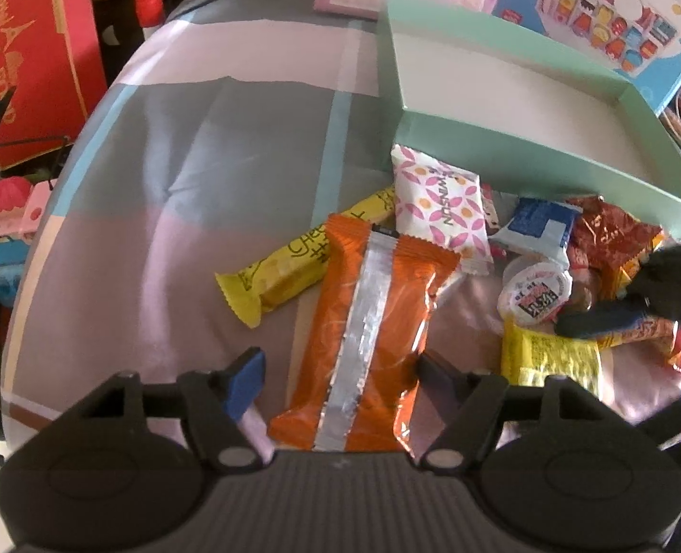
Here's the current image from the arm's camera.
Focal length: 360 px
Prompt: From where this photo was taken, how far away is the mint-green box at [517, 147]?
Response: About 20.7 centimetres

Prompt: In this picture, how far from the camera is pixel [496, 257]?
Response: About 21.9 centimetres

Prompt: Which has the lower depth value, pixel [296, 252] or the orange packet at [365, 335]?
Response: The orange packet at [365, 335]

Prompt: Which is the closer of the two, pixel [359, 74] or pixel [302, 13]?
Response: Pixel [359, 74]

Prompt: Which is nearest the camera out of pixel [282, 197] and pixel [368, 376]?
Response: Pixel [368, 376]

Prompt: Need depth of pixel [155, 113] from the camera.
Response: About 24.9 centimetres

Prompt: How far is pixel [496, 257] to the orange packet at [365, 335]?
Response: About 12.2 centimetres

